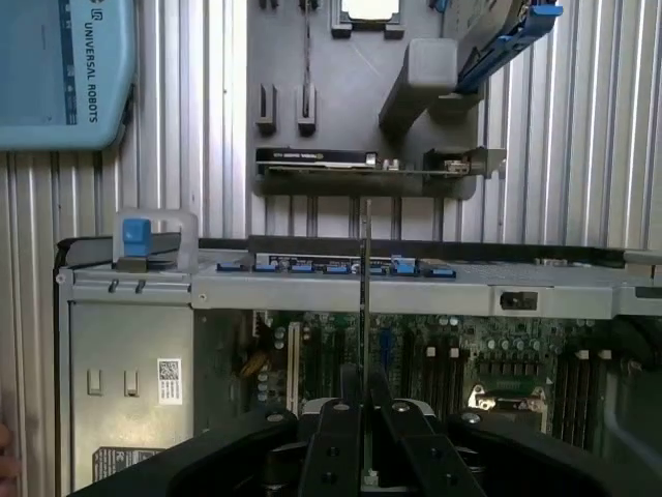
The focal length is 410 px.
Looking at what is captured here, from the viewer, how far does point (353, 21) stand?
351 millimetres

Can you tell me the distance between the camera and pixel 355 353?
369 mm

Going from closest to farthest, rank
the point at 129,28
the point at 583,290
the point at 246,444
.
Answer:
the point at 246,444 < the point at 583,290 < the point at 129,28

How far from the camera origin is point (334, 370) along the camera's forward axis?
36.9 cm

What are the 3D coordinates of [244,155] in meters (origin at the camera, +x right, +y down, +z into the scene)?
(-0.079, -0.090, 0.377)

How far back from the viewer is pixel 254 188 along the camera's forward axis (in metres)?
0.376

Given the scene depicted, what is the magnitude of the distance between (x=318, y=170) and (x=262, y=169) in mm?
58

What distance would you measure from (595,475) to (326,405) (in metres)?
0.063

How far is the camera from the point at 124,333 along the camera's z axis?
217 millimetres

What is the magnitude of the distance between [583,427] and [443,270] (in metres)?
0.266

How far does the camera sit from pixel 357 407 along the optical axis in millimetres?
110

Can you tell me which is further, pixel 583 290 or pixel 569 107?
pixel 569 107

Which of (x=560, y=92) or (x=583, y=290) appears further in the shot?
(x=560, y=92)

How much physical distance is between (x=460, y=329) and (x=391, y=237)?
105 mm

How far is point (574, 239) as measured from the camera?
0.386 metres

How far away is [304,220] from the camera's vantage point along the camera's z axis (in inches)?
15.04

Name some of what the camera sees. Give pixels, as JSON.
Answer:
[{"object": "ram", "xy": [365, 311]}]

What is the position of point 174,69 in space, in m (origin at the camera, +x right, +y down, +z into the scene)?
(-0.143, -0.168, 0.371)
